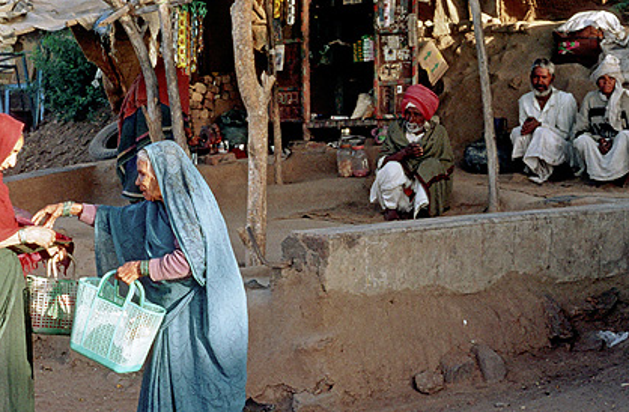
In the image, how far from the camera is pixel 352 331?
5.94m

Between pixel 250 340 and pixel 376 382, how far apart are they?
747mm

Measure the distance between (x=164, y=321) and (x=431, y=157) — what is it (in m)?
4.85

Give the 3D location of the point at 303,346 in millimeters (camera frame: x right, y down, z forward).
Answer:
(-65, 775, 5845)

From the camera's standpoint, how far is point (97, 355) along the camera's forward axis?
3.96m

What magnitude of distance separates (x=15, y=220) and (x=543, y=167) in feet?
20.0

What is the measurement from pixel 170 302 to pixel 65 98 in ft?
41.3

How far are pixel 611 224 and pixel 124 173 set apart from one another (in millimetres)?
4234

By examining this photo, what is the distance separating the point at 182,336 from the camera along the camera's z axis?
4.10 m

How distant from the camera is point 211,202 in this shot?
4.10 meters

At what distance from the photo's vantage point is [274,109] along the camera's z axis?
9866 millimetres

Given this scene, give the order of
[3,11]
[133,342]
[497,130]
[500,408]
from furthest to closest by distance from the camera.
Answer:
[497,130] → [3,11] → [500,408] → [133,342]

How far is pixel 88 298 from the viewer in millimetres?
4015

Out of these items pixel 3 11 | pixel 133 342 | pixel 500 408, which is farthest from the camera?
pixel 3 11

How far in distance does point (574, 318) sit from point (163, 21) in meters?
3.34

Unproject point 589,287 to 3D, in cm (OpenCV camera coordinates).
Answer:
(173, 51, 680)

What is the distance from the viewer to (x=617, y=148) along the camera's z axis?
29.6 ft

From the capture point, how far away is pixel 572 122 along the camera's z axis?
377 inches

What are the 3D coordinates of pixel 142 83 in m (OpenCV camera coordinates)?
(-1.47, -1.04, 8.85)

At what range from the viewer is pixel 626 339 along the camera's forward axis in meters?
6.44

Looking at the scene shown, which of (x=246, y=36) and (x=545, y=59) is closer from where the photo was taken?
(x=246, y=36)

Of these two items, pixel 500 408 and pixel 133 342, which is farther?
pixel 500 408
